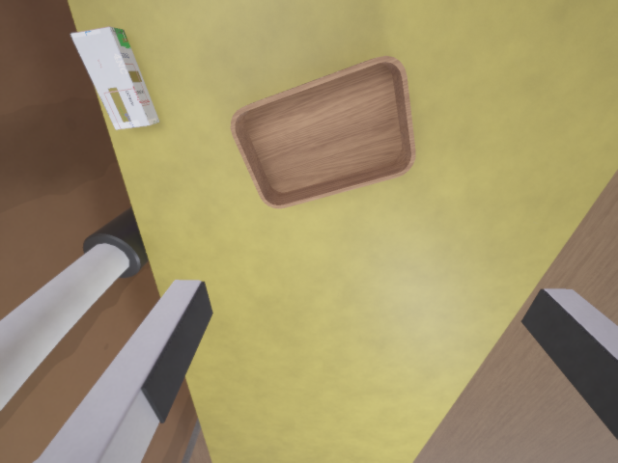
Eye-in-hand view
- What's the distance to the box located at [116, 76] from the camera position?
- 11.2 inches.
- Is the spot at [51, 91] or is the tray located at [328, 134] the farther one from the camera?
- The spot at [51, 91].
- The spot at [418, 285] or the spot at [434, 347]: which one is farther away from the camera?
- The spot at [434, 347].
